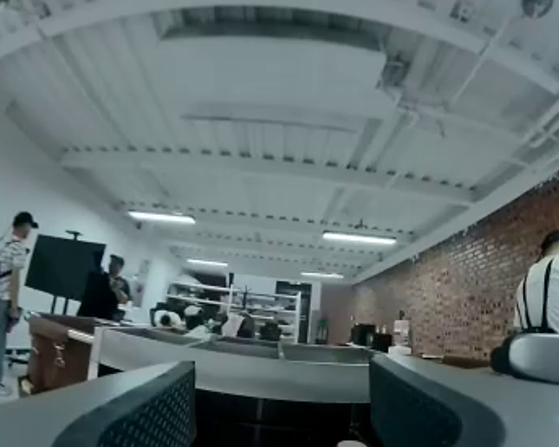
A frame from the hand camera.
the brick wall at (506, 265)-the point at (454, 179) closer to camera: brick wall at (506, 265)
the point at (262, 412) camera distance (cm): 74.5
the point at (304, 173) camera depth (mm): 2824
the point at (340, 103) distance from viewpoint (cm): 160.8
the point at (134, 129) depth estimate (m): 2.503
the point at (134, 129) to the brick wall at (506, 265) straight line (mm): 4469
